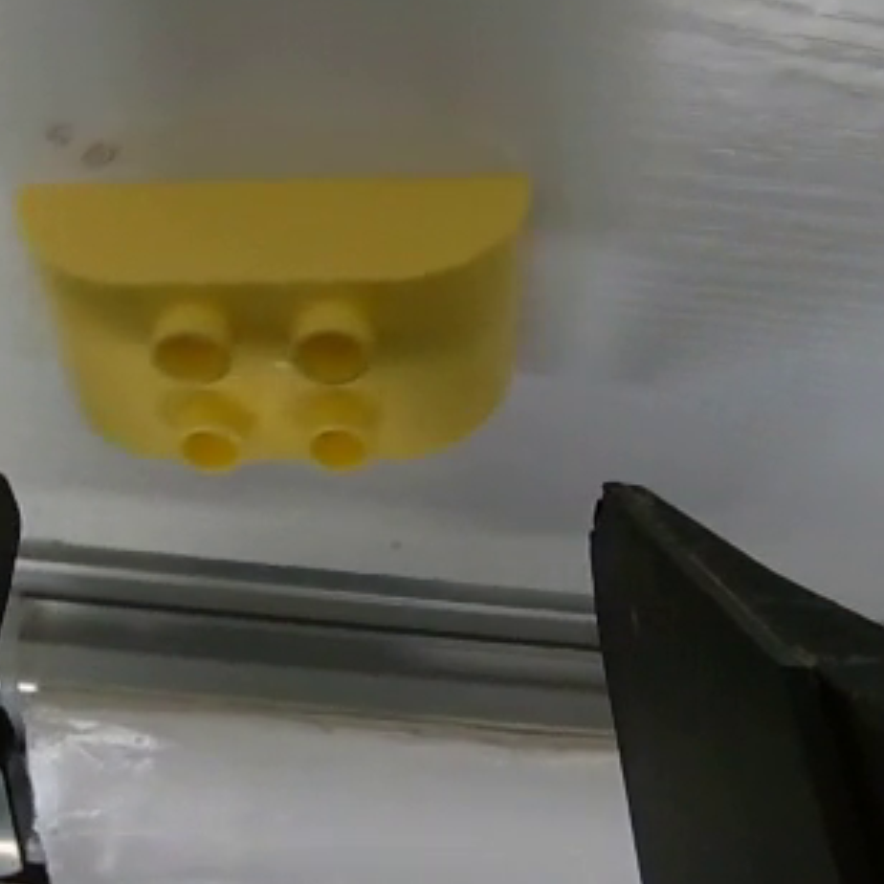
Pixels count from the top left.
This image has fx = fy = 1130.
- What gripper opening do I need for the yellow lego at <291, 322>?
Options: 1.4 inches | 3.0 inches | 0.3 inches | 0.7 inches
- 1.4 inches
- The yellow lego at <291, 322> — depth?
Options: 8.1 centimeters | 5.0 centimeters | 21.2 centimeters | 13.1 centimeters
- 13.1 centimeters
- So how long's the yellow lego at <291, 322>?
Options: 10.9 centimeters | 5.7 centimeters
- 5.7 centimeters
